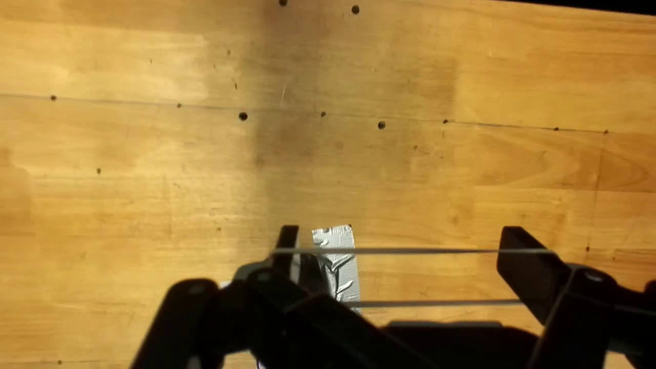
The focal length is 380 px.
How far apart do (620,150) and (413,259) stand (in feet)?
0.97

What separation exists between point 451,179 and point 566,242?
180 millimetres

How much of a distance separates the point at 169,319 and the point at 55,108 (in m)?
0.41

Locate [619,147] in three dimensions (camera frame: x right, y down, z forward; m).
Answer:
(0.364, -0.049, 0.474)

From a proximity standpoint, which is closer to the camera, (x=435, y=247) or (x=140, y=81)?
(x=140, y=81)

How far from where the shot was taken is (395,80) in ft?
1.41

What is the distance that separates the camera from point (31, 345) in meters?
0.43

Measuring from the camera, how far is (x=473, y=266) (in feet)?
1.57

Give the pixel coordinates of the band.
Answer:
(426, 251)

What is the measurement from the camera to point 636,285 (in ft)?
1.67

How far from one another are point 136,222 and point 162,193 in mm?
44

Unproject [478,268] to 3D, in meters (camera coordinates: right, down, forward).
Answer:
(0.189, 0.105, 0.479)

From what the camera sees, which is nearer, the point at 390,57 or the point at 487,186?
the point at 390,57

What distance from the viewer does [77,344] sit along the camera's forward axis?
43.3 cm

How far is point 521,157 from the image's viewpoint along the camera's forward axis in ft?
1.52

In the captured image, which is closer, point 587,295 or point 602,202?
point 587,295

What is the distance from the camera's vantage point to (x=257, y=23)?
404mm

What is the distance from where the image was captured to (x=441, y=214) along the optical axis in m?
0.46
